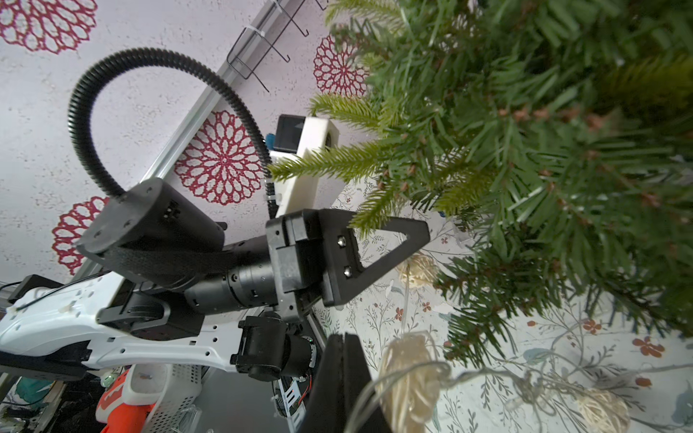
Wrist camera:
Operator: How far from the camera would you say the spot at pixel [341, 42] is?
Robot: Estimated at 114 millimeters.
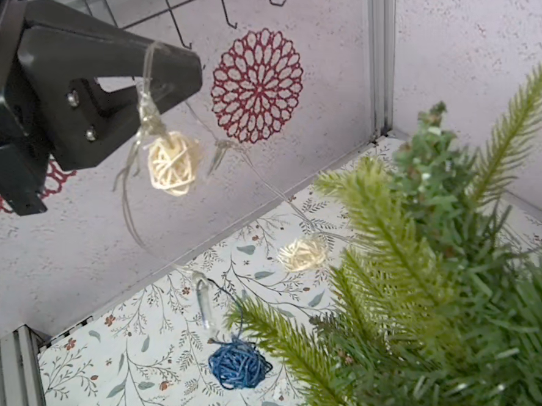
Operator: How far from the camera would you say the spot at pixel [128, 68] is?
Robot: Estimated at 195 millimeters.
